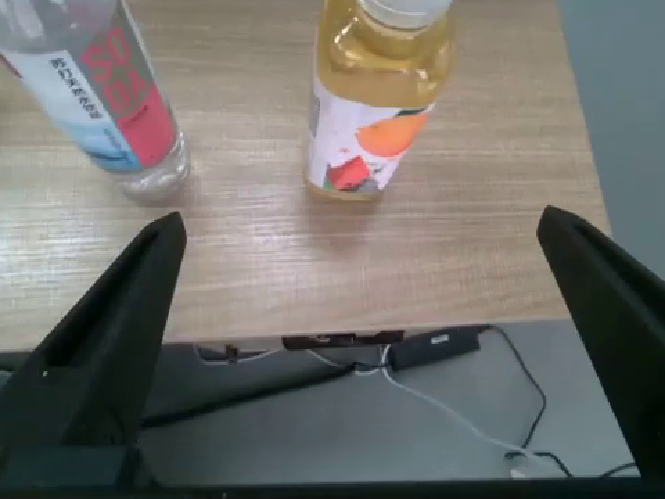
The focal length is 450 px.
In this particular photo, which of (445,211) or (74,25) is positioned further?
(445,211)

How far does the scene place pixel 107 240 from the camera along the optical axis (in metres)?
0.289

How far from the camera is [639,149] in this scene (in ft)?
4.119

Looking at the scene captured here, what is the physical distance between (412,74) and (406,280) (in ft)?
0.516

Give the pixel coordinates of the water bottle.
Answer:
(90, 90)

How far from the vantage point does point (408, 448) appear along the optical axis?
992 mm

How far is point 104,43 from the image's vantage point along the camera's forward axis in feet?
0.571

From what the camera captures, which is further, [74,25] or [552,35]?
[552,35]

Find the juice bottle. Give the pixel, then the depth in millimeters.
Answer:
(377, 97), 204 millimeters

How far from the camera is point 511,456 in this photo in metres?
1.022

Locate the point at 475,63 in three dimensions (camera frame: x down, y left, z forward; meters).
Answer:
(-0.154, -0.118, 0.371)

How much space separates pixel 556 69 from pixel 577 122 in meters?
0.049

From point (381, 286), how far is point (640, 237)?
1172mm

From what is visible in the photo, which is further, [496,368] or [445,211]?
[496,368]

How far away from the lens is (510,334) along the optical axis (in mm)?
1090

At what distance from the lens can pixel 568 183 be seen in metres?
0.358

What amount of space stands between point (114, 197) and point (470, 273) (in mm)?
253

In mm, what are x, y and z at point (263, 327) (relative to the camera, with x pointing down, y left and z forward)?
(51, 45, 292)

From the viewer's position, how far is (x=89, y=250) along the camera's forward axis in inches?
11.25
